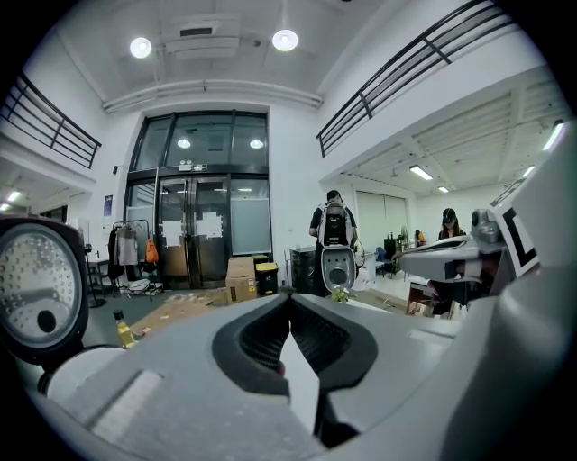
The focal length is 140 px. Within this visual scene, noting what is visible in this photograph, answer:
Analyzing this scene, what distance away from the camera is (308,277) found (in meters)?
2.082

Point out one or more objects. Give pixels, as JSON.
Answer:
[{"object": "open lid", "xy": [35, 279]}]

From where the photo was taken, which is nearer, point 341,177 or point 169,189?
point 169,189

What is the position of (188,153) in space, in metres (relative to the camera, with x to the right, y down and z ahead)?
(-2.296, -1.770, 2.541)

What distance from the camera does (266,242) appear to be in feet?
10.014

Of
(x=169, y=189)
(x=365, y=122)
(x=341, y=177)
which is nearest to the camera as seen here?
(x=365, y=122)

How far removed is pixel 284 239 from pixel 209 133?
3.195 meters

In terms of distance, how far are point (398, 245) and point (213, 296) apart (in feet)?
16.215

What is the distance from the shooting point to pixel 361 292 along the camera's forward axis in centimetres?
222.2

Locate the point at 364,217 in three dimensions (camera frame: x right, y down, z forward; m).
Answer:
(2.244, -0.323, 3.594)

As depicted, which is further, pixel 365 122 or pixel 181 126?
pixel 181 126

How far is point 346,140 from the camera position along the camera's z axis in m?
2.055

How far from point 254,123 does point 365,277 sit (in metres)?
4.489

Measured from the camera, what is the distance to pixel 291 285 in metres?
2.490

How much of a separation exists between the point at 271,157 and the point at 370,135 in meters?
2.006

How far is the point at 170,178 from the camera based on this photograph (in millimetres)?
2360

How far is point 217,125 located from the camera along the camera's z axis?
8.987 feet

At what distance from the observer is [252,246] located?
2958 mm
